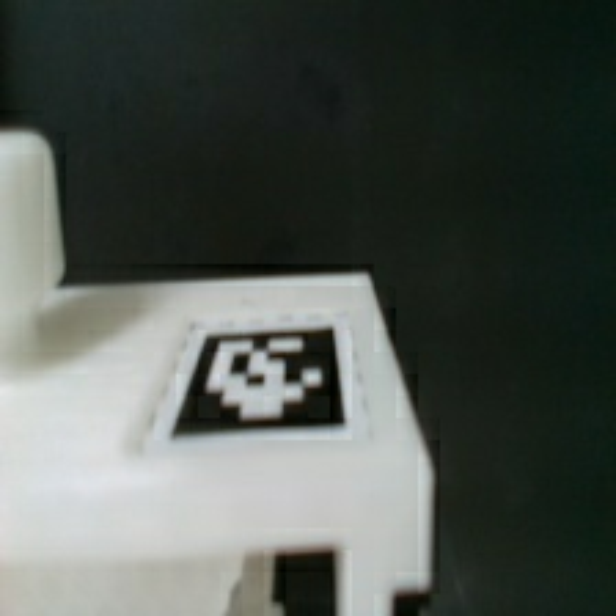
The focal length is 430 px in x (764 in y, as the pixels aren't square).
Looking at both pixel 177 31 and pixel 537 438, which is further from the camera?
pixel 537 438

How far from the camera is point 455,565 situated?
16.3cm

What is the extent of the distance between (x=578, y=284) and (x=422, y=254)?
0.056 m

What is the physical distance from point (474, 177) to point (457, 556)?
79 mm

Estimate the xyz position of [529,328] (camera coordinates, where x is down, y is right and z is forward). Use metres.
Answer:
(0.005, 0.076, 0.152)

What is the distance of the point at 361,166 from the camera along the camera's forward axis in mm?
142

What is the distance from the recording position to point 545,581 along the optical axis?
0.545 feet

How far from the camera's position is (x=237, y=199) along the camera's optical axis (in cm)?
14.1

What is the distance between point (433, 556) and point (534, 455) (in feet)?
0.139

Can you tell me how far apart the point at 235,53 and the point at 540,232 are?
0.350ft

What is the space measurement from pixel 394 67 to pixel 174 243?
7.8 centimetres

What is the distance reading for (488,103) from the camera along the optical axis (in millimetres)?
141

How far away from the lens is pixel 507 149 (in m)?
0.144

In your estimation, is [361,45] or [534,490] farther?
[534,490]

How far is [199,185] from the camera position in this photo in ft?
0.459

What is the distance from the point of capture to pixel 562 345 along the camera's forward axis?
0.505ft

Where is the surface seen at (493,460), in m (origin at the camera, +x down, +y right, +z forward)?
(0.032, 0.066, 0.158)

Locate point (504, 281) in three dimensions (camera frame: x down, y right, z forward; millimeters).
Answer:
(-4, 66, 150)

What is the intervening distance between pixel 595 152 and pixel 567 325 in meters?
0.034

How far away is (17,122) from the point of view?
0.134 m

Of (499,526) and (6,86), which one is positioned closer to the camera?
(6,86)
